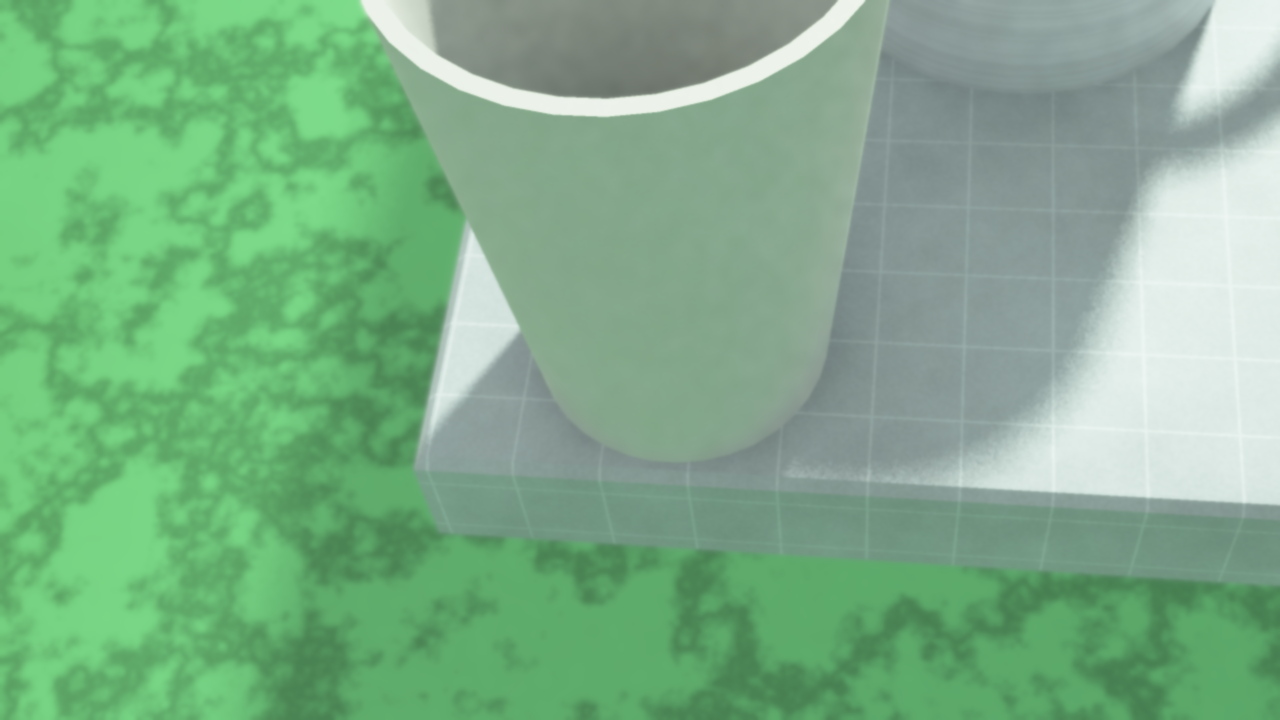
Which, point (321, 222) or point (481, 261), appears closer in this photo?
point (481, 261)

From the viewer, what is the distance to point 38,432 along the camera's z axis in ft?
4.198

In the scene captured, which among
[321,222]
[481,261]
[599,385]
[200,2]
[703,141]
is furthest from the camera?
[200,2]

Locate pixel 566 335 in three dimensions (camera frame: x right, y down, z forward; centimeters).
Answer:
(-1.2, -0.4, 30.3)

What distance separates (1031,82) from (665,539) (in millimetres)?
120

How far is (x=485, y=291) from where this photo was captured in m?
0.365

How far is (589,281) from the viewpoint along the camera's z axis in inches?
11.06

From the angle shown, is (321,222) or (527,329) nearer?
(527,329)

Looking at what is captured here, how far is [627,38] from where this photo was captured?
0.327m

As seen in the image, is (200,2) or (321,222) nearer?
(321,222)

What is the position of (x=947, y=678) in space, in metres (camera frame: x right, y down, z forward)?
(0.188, 0.194, 1.117)

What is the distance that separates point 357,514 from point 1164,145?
2.991 ft

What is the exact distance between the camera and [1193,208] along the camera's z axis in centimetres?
35.9

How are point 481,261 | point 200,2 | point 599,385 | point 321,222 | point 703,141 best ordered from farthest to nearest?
point 200,2, point 321,222, point 481,261, point 599,385, point 703,141

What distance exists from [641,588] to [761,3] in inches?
34.67

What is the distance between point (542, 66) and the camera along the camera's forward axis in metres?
0.323

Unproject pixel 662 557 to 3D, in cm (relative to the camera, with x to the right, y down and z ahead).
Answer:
(1.4, 12.7, 118.0)

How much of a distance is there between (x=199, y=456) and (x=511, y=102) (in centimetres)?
105.8

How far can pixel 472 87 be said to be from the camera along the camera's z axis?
0.244 meters

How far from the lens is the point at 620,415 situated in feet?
1.067

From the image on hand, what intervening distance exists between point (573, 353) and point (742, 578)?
2.861 ft

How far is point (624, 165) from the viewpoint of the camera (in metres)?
0.249

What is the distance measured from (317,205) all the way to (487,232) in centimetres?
110.5
